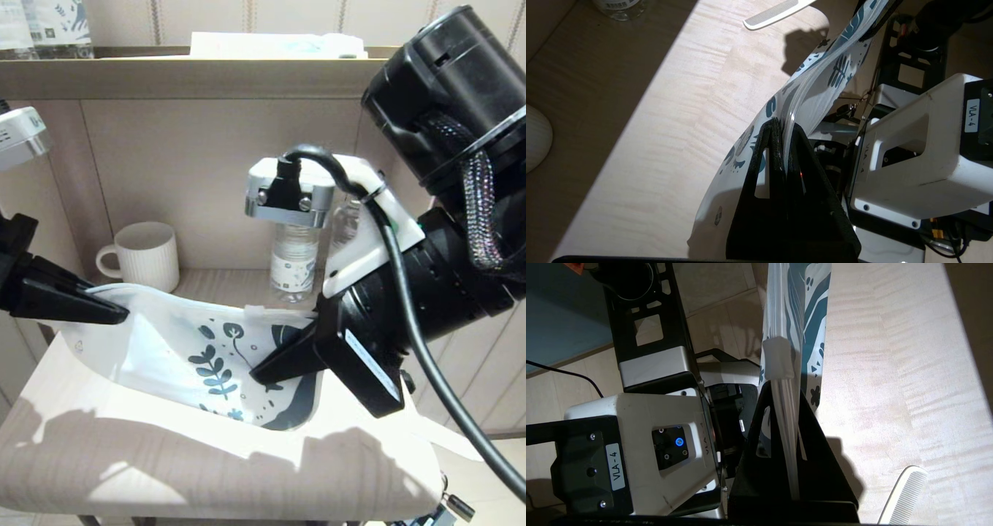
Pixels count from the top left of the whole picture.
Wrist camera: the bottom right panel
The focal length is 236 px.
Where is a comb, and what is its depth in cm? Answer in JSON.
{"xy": [904, 493], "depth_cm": 25.4}
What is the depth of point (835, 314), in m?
0.281
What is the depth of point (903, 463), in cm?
25.9
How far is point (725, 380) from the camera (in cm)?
83.4
